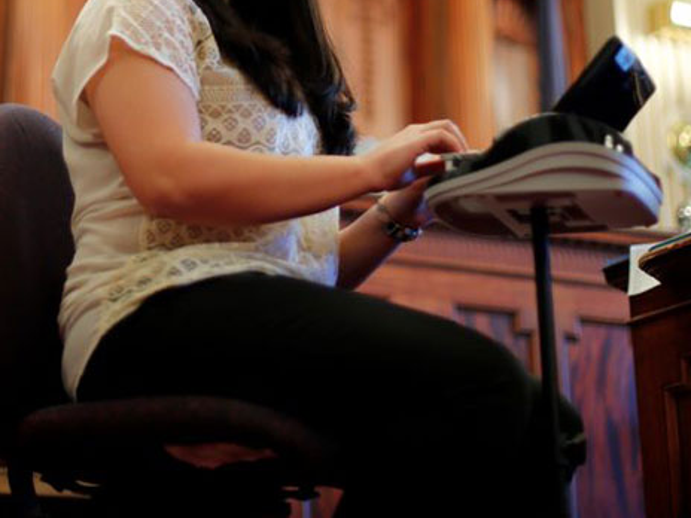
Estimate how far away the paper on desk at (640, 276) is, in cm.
286.8
